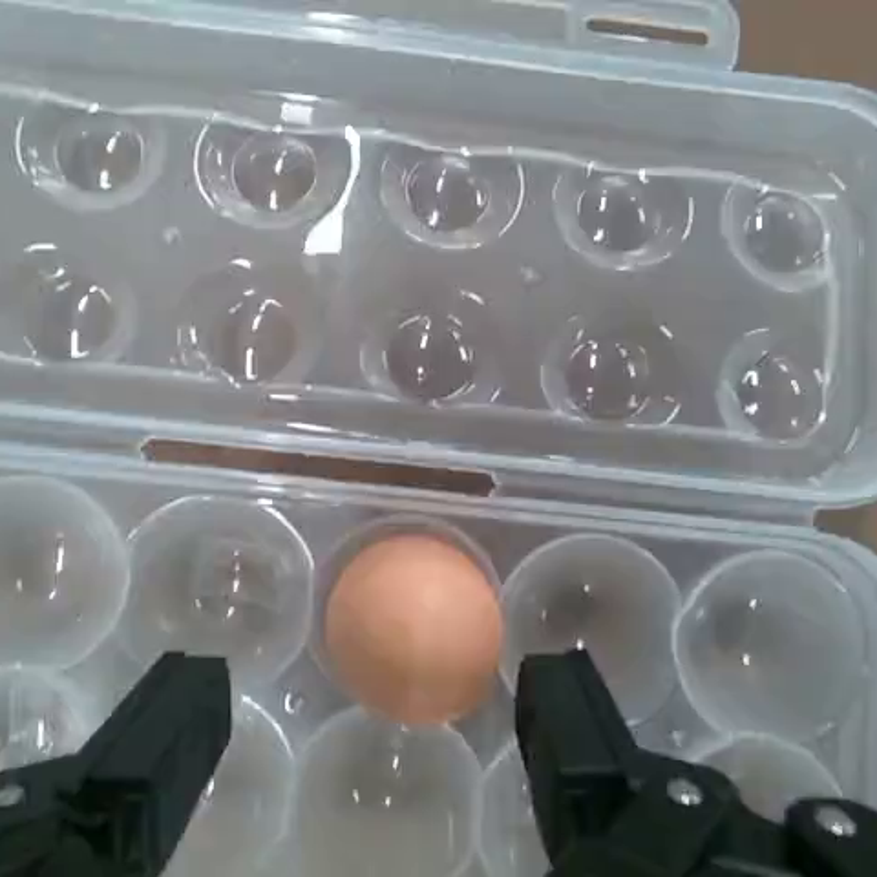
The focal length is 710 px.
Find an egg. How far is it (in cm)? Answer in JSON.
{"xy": [412, 611], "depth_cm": 15.8}
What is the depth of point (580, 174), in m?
0.193
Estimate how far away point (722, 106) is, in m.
0.185
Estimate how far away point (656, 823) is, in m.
0.084
